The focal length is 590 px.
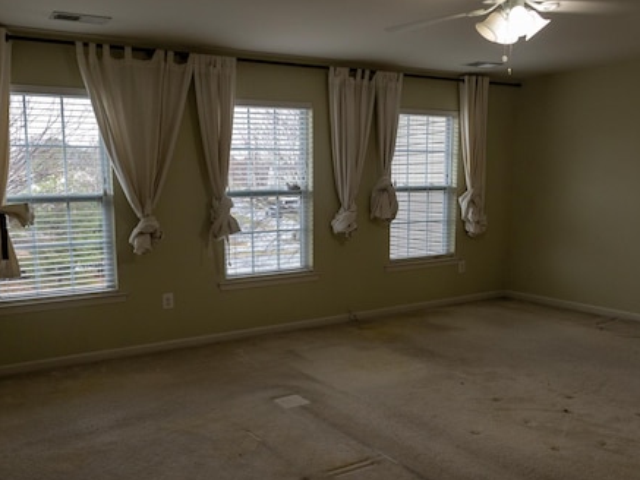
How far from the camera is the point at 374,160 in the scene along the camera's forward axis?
221 inches

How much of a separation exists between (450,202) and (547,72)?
1556 millimetres

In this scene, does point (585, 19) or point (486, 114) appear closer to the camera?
point (585, 19)

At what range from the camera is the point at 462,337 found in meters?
5.06

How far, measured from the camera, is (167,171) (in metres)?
4.44

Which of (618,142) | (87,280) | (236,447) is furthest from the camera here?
(618,142)

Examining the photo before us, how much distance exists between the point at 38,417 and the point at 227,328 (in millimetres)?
1872

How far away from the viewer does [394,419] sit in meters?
3.32

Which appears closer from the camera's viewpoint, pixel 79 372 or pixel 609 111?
pixel 79 372

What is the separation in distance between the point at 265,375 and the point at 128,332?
3.92 feet

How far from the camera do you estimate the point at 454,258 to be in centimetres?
637

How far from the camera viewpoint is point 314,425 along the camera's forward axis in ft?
10.6

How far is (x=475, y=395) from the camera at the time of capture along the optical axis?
3.70 metres

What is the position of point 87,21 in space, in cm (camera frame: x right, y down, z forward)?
(-147, -138, 366)

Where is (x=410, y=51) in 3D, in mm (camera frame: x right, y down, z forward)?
(728, -1524, 4905)

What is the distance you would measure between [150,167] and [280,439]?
2.27 m

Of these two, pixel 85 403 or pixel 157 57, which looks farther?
pixel 157 57

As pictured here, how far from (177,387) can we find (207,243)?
1342 mm

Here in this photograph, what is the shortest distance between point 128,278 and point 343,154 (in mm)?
2176

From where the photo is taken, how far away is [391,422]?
3283 mm

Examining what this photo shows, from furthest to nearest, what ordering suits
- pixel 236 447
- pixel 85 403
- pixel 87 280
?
pixel 87 280 > pixel 85 403 > pixel 236 447

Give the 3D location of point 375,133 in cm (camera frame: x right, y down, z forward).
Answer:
(51, -99, 557)

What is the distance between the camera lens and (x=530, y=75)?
245 inches
